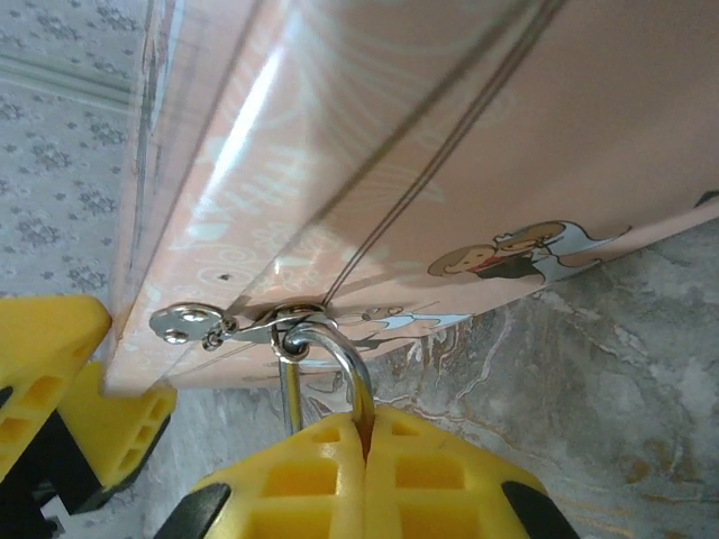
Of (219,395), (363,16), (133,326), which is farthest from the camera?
(219,395)

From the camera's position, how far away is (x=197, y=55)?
5.7cm

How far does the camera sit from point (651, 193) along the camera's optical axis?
0.068 metres

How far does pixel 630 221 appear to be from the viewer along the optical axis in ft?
0.252

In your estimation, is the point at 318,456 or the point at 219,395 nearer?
the point at 318,456

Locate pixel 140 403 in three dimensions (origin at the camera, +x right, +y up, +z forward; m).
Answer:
(-0.097, -0.059, 0.191)

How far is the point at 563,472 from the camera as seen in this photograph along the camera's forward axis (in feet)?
0.316

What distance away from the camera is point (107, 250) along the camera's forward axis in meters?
0.640

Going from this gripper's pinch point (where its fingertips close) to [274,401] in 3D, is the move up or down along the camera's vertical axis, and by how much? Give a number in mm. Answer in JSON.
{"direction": "down", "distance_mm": 36}

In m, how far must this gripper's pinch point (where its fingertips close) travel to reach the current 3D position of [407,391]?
0.053

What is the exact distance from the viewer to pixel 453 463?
0.231 ft

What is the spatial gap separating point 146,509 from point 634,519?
627 mm

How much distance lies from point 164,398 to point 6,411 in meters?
0.080

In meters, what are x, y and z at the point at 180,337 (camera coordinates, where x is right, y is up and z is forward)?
(-0.040, -0.015, 0.096)

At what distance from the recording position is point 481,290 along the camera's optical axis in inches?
4.03

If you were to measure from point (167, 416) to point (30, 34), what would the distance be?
2.129 ft

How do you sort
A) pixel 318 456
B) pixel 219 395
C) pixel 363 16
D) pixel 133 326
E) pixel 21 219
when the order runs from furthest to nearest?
pixel 21 219 → pixel 219 395 → pixel 133 326 → pixel 318 456 → pixel 363 16

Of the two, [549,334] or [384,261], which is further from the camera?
[549,334]

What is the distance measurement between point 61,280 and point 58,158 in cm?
18.1

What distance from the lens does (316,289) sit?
0.089 meters

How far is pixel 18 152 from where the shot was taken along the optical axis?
0.609 m

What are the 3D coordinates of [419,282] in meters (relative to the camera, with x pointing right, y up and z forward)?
(0.012, -0.003, 0.093)

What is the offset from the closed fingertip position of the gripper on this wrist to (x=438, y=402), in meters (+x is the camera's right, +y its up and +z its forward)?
(0.022, -0.004, 0.039)

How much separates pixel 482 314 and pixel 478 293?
18mm

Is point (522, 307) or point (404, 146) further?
point (522, 307)

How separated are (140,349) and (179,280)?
50 mm

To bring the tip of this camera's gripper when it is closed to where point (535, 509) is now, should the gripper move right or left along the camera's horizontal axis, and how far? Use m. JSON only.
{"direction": "right", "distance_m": 0.022}
